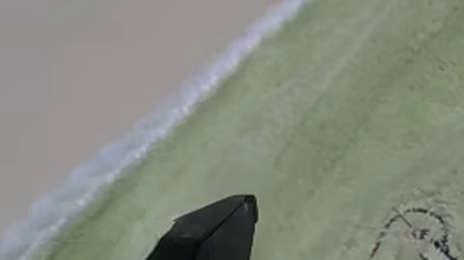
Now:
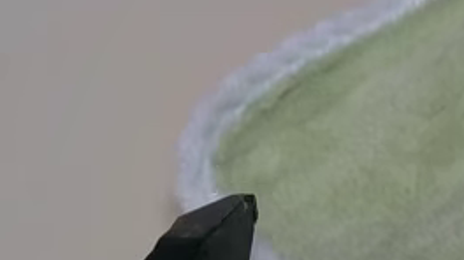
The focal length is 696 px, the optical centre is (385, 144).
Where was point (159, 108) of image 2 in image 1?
out of view
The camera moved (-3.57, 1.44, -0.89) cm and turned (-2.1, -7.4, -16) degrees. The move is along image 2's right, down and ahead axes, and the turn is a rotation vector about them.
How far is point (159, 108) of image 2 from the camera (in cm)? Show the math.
In image 1: out of view, so can't triangulate
Estimated depth ≈ 19.5 cm
